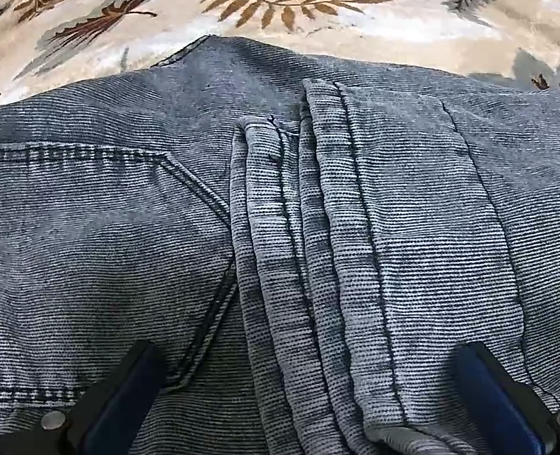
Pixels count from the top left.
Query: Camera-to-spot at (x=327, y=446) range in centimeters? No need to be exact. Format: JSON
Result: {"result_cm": 7}
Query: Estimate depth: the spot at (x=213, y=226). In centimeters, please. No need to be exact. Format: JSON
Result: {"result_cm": 10}
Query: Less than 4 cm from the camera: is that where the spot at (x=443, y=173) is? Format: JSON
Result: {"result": false}
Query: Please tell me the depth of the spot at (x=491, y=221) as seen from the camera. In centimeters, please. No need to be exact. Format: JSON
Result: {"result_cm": 9}
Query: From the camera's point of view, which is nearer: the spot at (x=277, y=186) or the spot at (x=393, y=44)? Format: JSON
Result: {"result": "spot at (x=277, y=186)"}
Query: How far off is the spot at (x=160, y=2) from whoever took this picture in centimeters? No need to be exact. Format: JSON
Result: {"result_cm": 21}
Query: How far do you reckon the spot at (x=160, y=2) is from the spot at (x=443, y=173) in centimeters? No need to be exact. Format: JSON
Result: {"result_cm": 22}
